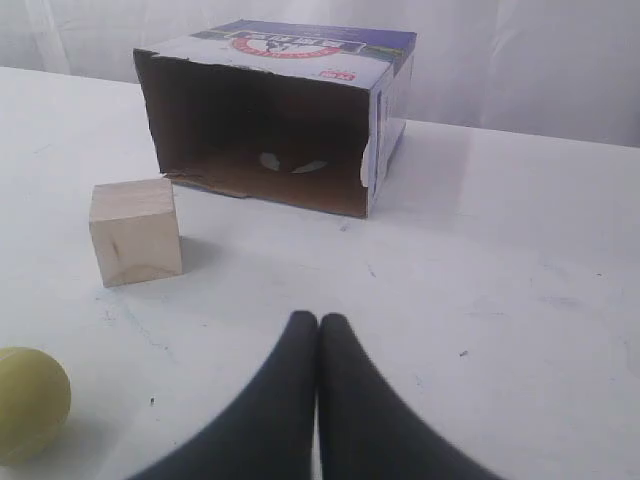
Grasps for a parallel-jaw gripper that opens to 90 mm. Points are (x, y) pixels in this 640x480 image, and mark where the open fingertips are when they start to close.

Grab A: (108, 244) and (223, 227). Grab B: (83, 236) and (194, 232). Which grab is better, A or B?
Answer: B

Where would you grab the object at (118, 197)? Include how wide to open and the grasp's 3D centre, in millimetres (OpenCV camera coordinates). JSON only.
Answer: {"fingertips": [[85, 237], [192, 222]], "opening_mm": 84, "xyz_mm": [-148, 9, 409]}

